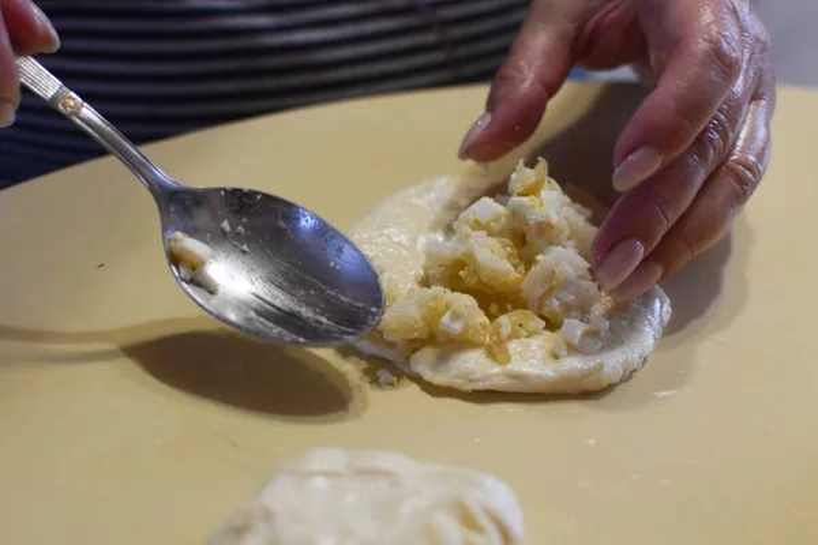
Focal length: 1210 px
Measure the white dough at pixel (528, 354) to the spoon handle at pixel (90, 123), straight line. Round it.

12 cm.

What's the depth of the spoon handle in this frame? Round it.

30 cm.

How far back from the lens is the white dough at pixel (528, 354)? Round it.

29 cm.

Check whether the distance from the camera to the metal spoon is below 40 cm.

Yes.

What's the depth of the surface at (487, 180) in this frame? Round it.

36 cm.

